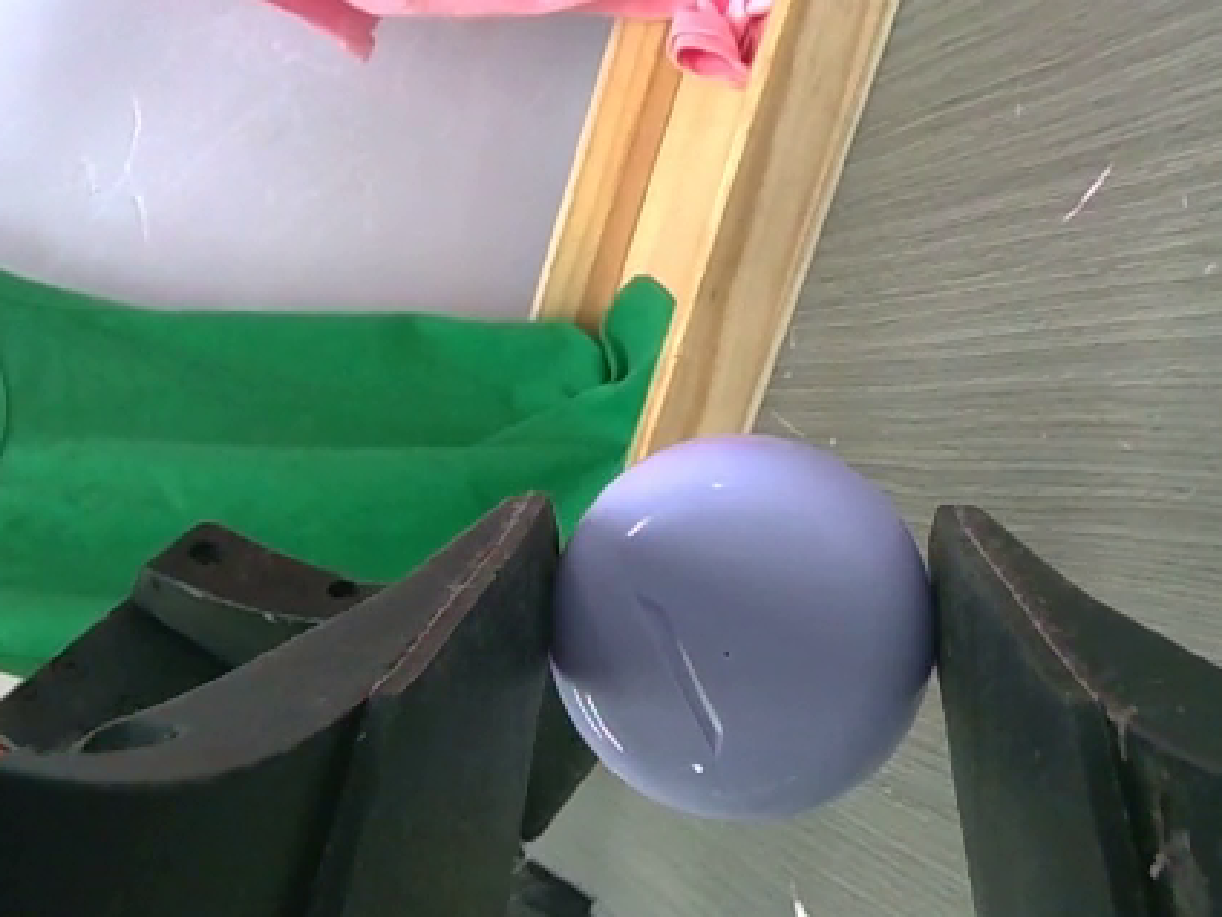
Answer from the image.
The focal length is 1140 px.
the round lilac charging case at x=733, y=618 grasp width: 0.047 m
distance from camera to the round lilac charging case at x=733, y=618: 0.137 m
